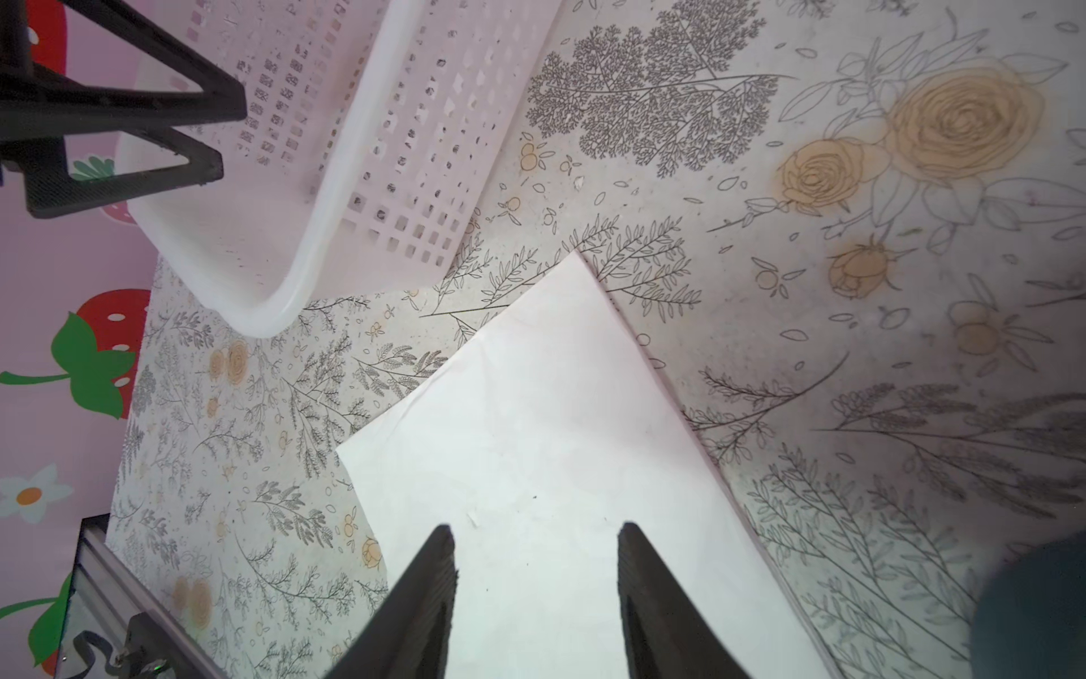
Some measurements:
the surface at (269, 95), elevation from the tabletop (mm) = 49
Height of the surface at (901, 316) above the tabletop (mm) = 0
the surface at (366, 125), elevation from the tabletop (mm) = 102
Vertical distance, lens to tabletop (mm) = 179
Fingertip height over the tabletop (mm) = 91
